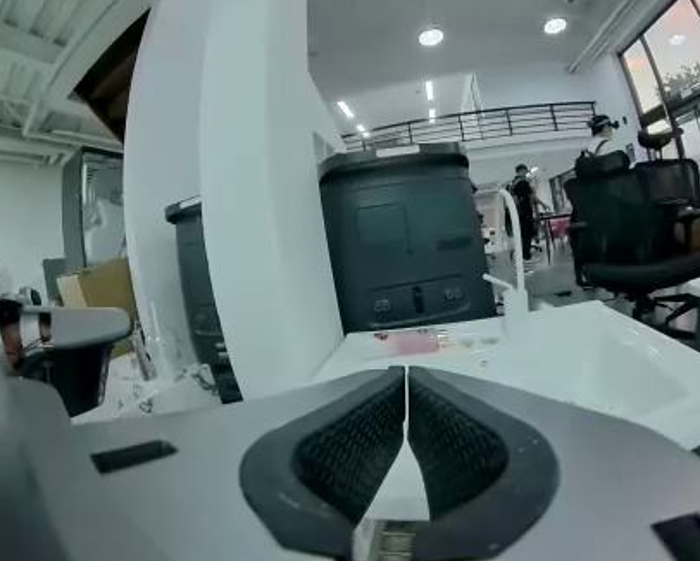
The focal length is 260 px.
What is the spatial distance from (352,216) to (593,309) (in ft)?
2.422

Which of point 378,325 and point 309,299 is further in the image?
point 378,325

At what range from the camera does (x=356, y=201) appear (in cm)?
78.3

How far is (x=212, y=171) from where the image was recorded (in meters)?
0.566

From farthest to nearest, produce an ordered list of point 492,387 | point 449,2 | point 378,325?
point 449,2, point 378,325, point 492,387

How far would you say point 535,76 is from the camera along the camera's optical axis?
389.2 cm

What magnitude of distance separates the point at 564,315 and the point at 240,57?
103.9cm

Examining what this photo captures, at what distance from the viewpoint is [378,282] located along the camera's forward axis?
814mm

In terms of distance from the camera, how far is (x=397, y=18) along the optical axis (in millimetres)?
3304

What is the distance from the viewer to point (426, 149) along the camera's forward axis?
677 mm

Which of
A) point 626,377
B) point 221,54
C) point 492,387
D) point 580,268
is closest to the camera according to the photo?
point 492,387

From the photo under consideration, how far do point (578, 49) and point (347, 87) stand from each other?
5539mm

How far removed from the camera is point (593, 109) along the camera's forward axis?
3.482 metres

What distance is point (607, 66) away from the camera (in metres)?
2.695

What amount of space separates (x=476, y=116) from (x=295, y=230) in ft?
20.238

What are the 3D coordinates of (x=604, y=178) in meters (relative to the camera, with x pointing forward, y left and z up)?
(1.006, -1.497, 0.566)

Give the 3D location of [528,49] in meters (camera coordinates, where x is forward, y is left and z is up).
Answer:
(3.415, -3.703, 5.016)

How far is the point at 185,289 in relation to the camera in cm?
113.2

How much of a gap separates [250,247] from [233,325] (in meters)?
0.197

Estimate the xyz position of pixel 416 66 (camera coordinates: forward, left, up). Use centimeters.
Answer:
(443.1, -128.1, 470.3)

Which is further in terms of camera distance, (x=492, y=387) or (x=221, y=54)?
(x=221, y=54)

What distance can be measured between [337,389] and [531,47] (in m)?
7.095

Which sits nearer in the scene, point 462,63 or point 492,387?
point 492,387
